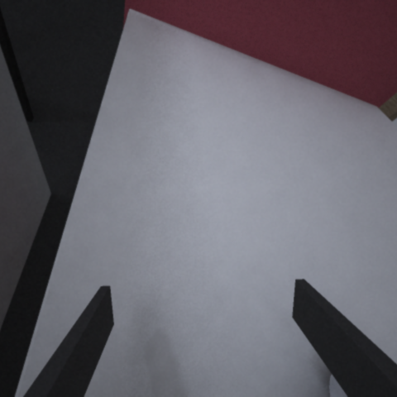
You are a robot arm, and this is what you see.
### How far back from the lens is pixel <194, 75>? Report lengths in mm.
389 mm.

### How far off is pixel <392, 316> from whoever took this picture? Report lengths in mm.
Roughly 234 mm.

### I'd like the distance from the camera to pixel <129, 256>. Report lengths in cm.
The camera is 16.4 cm from pixel <129, 256>.

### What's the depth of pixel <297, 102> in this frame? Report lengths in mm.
Approximately 501 mm.

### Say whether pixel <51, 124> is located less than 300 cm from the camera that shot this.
yep

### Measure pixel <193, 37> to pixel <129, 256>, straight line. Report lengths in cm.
Around 55.5 cm, point to point.

